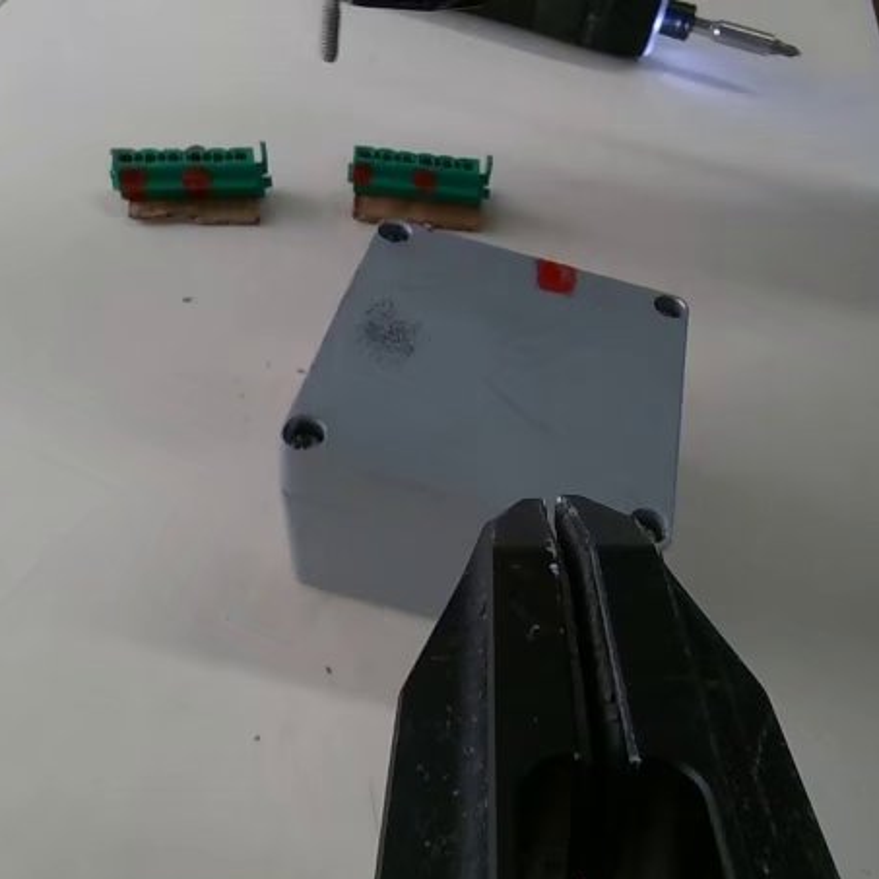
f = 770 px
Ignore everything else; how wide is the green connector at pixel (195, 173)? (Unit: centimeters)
1.6 centimeters
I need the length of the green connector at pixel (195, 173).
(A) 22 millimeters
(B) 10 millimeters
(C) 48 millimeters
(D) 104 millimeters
C
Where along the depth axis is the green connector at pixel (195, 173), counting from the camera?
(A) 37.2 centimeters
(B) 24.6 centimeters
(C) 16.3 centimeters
B
